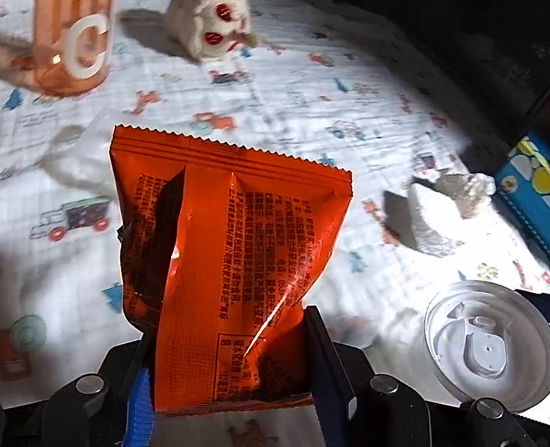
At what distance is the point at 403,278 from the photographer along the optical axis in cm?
29.4

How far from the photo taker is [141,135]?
114 millimetres

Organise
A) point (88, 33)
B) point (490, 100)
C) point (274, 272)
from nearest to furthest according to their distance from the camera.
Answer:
point (274, 272) → point (88, 33) → point (490, 100)

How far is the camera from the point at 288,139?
1.121ft

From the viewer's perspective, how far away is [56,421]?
2.35 inches

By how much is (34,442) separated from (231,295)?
6.3 centimetres

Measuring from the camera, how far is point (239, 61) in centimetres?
40.0

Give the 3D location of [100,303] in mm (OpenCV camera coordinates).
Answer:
(-99, 46, 191)

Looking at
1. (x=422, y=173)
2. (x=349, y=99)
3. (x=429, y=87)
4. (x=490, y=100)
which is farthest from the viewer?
(x=490, y=100)

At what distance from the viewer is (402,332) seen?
261mm

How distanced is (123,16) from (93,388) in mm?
455

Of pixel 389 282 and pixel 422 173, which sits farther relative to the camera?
pixel 422 173

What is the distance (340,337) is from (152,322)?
172 millimetres

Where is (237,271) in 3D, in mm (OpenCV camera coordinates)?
(-10, 13, 100)

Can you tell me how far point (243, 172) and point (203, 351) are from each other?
0.192 feet

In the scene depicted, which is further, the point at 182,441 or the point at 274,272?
the point at 182,441

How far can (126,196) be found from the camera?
0.11 m

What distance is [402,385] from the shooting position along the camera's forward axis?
80 millimetres

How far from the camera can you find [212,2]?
1.050ft

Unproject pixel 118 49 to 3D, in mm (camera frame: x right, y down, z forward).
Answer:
(-162, -186, 338)

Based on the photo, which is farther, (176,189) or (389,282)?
(389,282)

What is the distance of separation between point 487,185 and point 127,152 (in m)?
0.36

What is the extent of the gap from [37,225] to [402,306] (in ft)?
0.89
